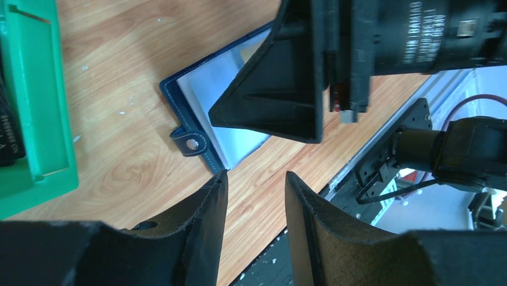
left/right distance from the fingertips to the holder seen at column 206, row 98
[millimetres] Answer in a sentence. I need to move sideways to line up with the holder seen at column 206, row 98, and the move is 45 mm to the left.
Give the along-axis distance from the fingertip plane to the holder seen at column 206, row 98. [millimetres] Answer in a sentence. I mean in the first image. The approach depth from the fingertips to the holder seen at column 206, row 98 is about 96 mm.
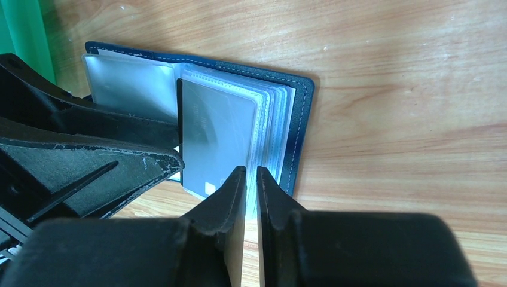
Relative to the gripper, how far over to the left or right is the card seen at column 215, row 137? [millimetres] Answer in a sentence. The side-to-side move that centers the gripper on the card seen at column 215, row 137 is 16 mm to the left.
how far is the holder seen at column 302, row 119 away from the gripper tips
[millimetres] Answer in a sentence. The holder seen at column 302, row 119 lies roughly 46 mm from the fingertips.
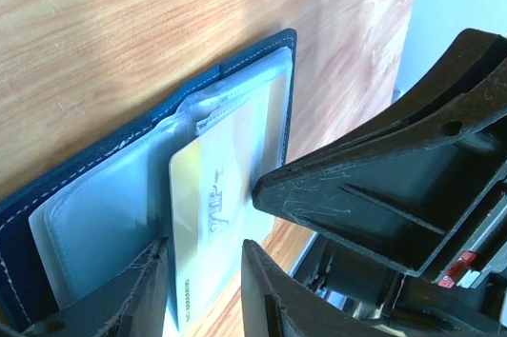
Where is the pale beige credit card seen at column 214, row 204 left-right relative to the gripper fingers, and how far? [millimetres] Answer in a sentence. Centering the tool tip on the pale beige credit card seen at column 214, row 204 calls for a sideways translation of 4 mm to the right.
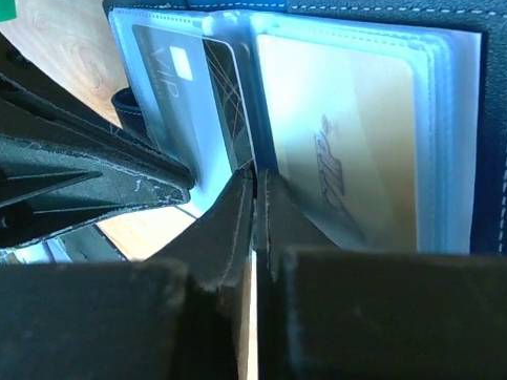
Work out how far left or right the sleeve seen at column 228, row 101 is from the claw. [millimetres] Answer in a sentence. Measured sideways from the fingers, the position of the sleeve seen at column 228, row 101 is 2 mm to the left.
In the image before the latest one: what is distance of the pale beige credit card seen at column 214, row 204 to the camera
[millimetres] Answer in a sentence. The pale beige credit card seen at column 214, row 204 appears at a camera distance of 160 mm.
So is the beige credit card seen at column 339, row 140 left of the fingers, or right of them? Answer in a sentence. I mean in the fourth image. In the photo, the beige credit card seen at column 339, row 140 is found to the right of the gripper.
